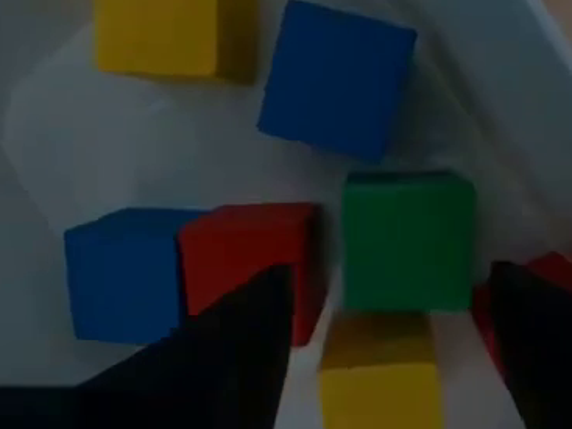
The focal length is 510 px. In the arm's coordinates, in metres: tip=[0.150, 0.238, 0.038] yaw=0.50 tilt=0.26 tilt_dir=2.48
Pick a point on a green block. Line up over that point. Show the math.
Green block: pixel (407, 214)
Going straight down, the gripper lands at: (398, 275)
Offset right in the image ~ 0.001 m
Offset up in the image ~ 0.015 m
Image right, in the arm's axes = (cos(yaw), sin(yaw)) = (cos(0.50), sin(0.50)) = (0.878, 0.479)
Image up, in the arm's axes = (-sin(yaw), cos(yaw)) = (-0.479, 0.878)
Move = offset right * image right + offset up * image up = 0.001 * (0.878, 0.479) + 0.015 * (-0.479, 0.878) = (-0.006, 0.014) m
Goal = tip + move = (0.150, 0.238) + (-0.006, 0.014) = (0.144, 0.252) m
Distance to move = sqrt((-0.006)**2 + 0.014**2) = 0.015 m
Lined up already (within 0.02 m)? 0.015 < 0.02, so yes
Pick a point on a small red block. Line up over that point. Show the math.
Small red block: pixel (245, 237)
Going straight down, the gripper lands at: (398, 275)
Offset right in the image ~ -0.038 m
Offset up in the image ~ 0.008 m
Image right, in the arm's axes = (cos(yaw), sin(yaw)) = (cos(0.50), sin(0.50)) = (0.878, 0.479)
Image up, in the arm's axes = (-sin(yaw), cos(yaw)) = (-0.479, 0.878)
Move = offset right * image right + offset up * image up = -0.038 * (0.878, 0.479) + 0.008 * (-0.479, 0.878) = (-0.037, -0.011) m
Goal = tip + move = (0.150, 0.238) + (-0.037, -0.011) = (0.113, 0.227) m
Distance to move = sqrt((-0.037)**2 + (-0.011)**2) = 0.039 m
Lined up already (within 0.02 m)? 0.039 >= 0.02, so no
